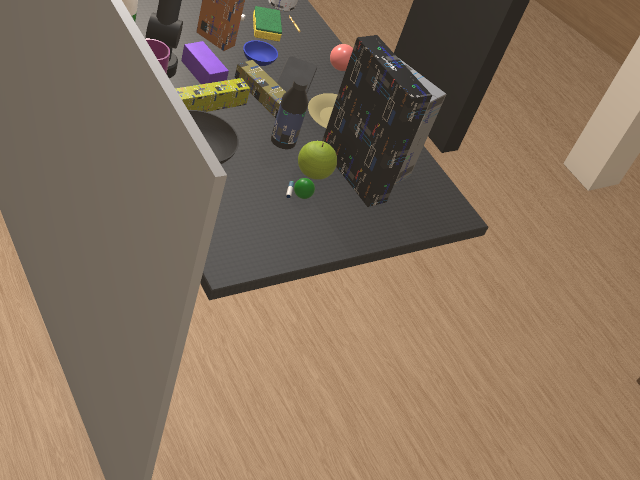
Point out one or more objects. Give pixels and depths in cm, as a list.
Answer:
- box [215,95]: 192.3 cm
- bottle [290,115]: 186.3 cm

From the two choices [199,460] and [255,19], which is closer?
[255,19]

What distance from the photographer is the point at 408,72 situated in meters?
1.726

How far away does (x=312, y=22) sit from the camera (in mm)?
2309

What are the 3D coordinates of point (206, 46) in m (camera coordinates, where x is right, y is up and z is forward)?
(-0.258, 0.440, 2.033)

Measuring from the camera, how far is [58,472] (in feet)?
7.517

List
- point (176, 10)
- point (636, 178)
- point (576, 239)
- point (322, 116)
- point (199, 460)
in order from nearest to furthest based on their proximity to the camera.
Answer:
1. point (176, 10)
2. point (322, 116)
3. point (199, 460)
4. point (576, 239)
5. point (636, 178)

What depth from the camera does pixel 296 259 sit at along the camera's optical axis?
1.709 meters

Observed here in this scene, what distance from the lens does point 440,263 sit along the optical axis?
3200 millimetres

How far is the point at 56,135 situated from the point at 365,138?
76.7cm

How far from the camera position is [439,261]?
10.516 ft

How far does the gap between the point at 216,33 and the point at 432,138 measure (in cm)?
173.2

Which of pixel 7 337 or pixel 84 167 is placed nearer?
pixel 84 167

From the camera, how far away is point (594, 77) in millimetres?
4411

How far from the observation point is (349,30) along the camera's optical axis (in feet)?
13.536

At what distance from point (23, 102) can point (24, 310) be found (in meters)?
0.638

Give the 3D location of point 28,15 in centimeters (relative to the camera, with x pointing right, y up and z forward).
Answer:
(-69.0, 53.2, 211.8)

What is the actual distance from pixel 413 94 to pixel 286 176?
34.0cm
